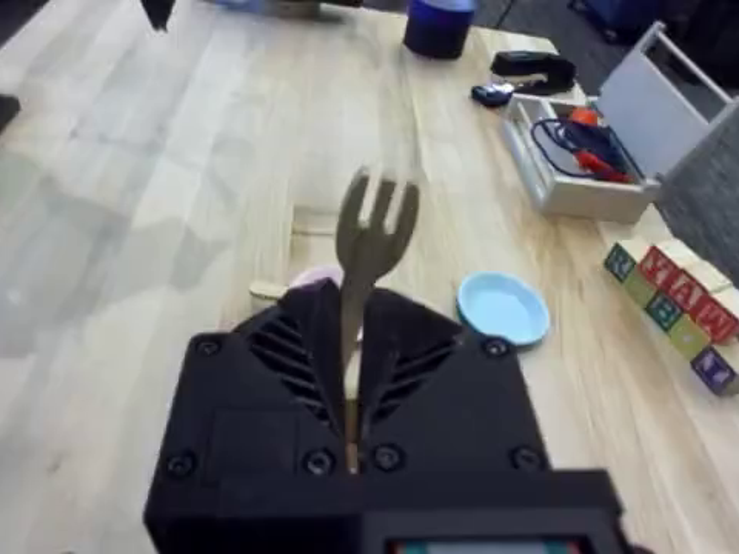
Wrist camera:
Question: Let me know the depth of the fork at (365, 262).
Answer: About 20.2 centimetres

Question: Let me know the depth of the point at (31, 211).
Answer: About 46.1 centimetres

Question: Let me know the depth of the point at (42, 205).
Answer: About 46.8 centimetres

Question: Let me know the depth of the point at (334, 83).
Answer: About 72.7 centimetres

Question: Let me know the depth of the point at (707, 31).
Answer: About 335.7 centimetres

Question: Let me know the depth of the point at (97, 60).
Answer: About 65.7 centimetres

